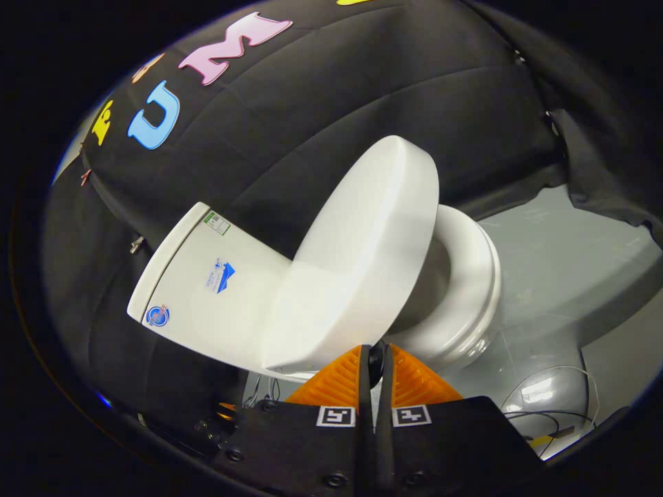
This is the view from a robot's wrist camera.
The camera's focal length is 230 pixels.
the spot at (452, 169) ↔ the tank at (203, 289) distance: 32.2 inches
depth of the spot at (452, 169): 25.2 inches
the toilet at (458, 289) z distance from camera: 9.5 inches
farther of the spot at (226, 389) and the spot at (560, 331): the spot at (226, 389)
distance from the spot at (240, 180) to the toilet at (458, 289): 30.7 inches
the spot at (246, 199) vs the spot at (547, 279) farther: the spot at (246, 199)
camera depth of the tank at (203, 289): 16.7 inches
